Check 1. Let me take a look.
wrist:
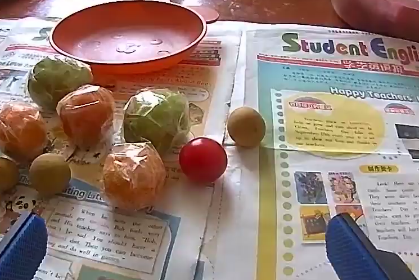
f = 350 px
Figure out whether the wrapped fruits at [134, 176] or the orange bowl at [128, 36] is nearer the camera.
wrapped fruits
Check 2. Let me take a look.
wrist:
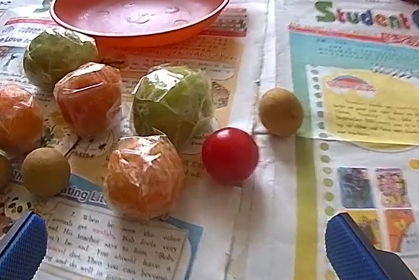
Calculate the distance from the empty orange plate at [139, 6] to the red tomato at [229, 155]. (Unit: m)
0.200
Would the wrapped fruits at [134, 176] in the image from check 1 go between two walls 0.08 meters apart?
yes
